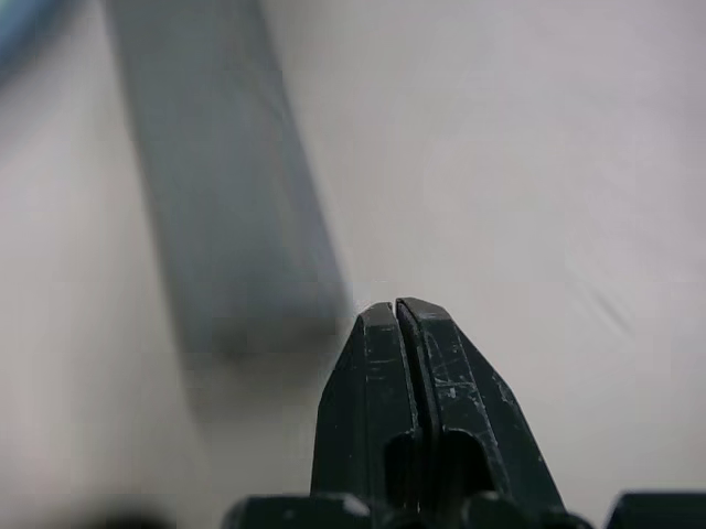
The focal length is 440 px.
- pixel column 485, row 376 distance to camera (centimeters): 6.8
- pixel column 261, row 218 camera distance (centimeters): 13.7
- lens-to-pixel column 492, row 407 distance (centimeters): 6.3
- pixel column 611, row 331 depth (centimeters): 12.8
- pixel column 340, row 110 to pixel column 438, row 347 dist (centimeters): 9.6
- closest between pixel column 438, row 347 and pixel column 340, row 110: pixel column 438, row 347
